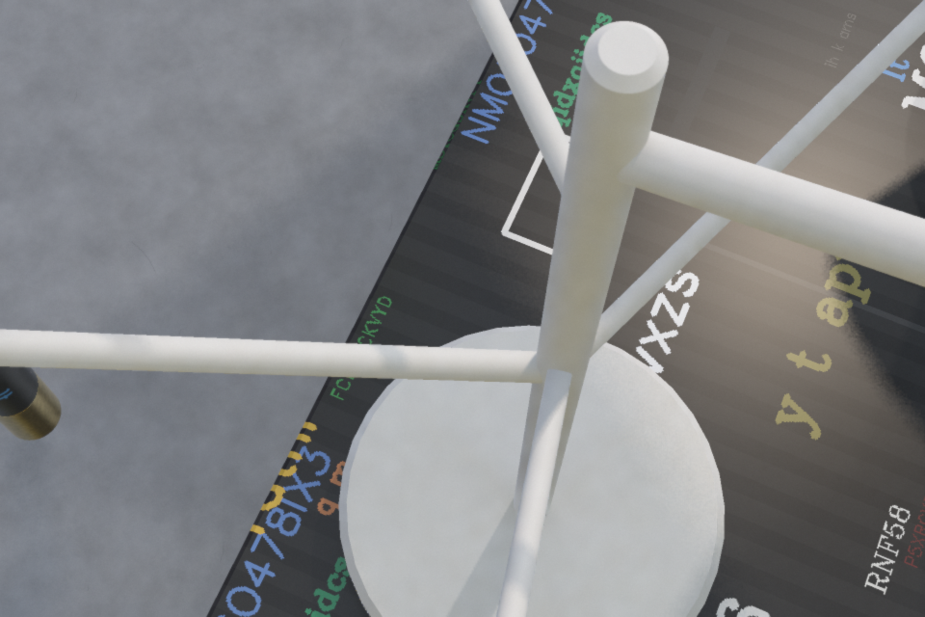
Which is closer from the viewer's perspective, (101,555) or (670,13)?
(670,13)

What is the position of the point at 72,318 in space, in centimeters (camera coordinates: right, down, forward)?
(-39.7, 1.0, 135.5)

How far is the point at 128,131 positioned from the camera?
1438mm

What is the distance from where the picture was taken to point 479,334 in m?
0.487

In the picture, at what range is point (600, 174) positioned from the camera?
224mm

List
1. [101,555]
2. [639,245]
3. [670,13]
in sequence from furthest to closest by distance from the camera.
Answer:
[101,555], [670,13], [639,245]

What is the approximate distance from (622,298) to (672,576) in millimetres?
155

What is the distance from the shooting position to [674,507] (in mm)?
461

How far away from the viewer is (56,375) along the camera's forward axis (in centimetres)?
133.2

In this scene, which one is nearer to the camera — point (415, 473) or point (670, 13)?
point (415, 473)

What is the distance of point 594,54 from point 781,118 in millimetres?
354

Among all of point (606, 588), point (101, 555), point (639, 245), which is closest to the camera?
point (606, 588)

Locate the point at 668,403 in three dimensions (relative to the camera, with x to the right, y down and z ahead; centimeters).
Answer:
(7.3, 3.4, 47.5)

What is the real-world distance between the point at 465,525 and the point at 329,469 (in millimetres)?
56

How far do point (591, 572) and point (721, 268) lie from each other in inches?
5.20

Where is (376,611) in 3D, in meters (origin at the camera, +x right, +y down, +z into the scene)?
(-0.029, 0.102, 0.448)

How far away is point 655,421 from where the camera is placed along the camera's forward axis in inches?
18.61

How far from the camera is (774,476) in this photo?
480 mm

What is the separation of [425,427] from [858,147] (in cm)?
21.0

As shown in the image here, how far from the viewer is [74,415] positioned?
4.319ft

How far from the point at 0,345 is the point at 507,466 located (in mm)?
223

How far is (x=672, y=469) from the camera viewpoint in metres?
0.466

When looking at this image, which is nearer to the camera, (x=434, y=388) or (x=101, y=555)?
(x=434, y=388)
